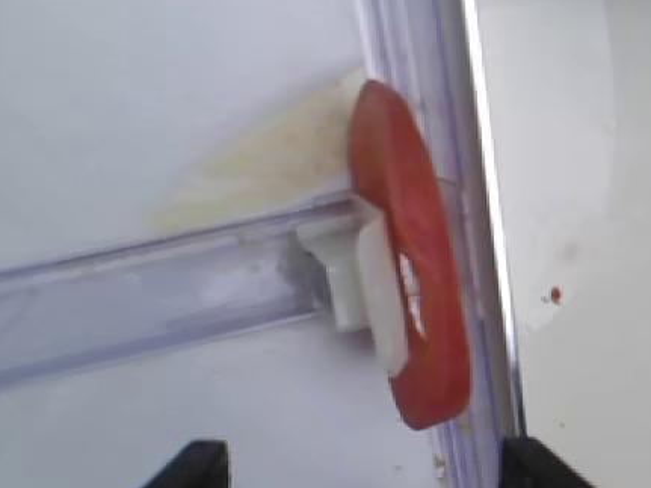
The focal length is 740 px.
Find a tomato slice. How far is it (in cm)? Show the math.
Location: (391, 166)
Opposite edges: (377, 81), (441, 420)
Apparent size = √((441 − 377)² + (420 − 81)²) = 345 px
Real size ≈ 8.9 cm
Distance from the camera = focal length × real size / apparent size = 740 × 8.9 / 345 = 19.1 cm
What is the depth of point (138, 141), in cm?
20.8
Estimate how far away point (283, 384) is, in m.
0.240
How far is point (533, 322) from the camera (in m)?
0.250
